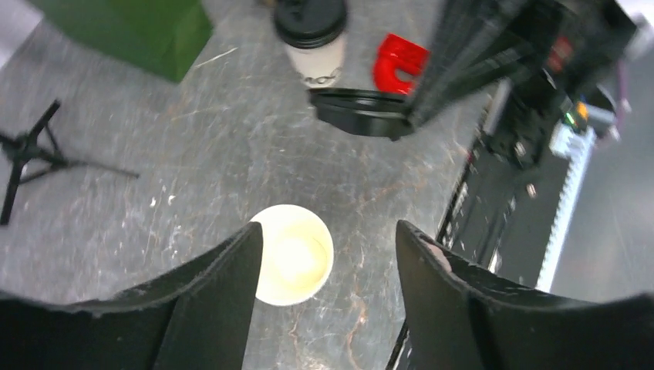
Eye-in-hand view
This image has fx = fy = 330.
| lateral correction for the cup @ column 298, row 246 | left |
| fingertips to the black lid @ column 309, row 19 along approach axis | 29.1 cm |
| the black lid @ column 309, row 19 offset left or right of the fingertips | left: 2.1 cm |
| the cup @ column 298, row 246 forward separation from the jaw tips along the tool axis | 7.6 cm |
